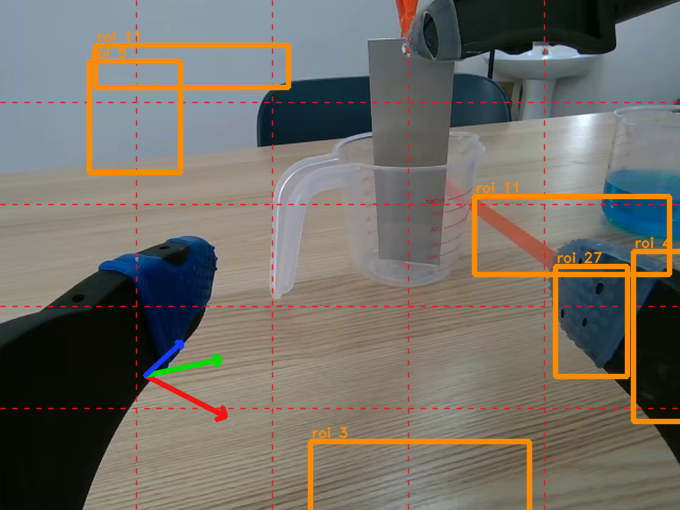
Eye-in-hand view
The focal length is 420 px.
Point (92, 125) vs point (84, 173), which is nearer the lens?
Point (84, 173)

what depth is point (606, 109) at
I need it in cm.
Approximately 216.0cm

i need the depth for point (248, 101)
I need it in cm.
Approximately 125.2cm

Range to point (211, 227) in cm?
Approximately 37.5cm

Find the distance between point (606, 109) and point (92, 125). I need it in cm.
Approximately 234.7cm

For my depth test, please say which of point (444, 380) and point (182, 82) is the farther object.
Point (182, 82)

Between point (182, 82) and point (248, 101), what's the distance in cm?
Approximately 23.5cm

